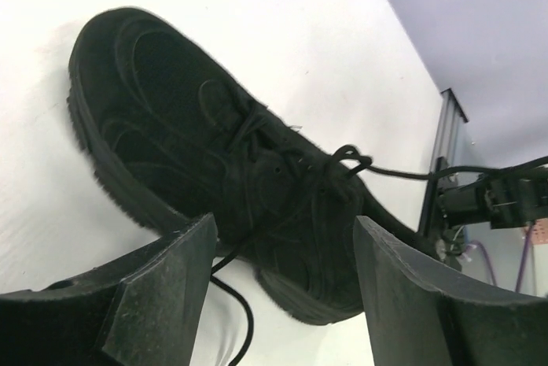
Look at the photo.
gap fingertips the shoe located at (195,153) (cm) = 7.0
